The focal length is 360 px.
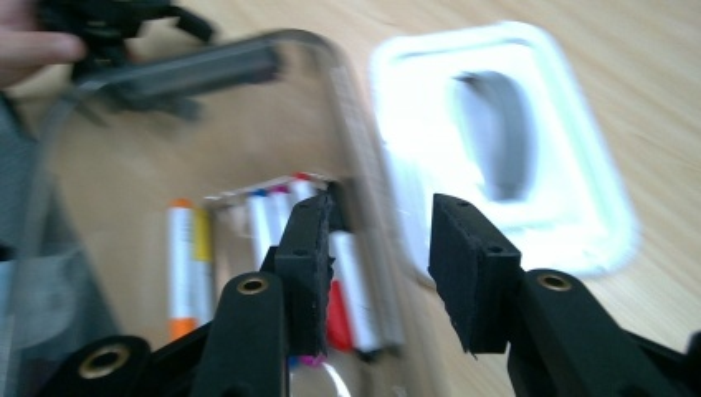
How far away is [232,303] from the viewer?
0.063 meters

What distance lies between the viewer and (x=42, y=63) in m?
0.277

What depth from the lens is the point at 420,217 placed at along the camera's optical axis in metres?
0.271

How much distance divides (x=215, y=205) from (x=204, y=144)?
6.6 centimetres

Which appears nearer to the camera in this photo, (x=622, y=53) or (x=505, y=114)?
(x=505, y=114)

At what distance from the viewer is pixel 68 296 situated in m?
0.296

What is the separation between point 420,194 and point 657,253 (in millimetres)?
173

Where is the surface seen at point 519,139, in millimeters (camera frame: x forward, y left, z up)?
(256, -121, 42)

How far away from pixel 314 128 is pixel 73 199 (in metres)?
0.187

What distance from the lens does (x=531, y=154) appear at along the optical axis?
258mm

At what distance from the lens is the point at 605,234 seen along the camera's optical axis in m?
0.256

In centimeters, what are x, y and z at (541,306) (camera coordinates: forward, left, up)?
(6.1, -3.3, -1.8)

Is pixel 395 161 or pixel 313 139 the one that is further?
pixel 313 139

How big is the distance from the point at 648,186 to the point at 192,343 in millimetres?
338

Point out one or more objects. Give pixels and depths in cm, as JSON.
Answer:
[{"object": "lid", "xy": [571, 166], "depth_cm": 28.0}, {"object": "markers", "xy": [265, 230], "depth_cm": 26.6}]

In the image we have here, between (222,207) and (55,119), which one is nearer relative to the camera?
(55,119)

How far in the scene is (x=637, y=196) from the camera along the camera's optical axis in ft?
0.900

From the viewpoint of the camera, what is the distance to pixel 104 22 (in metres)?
0.290
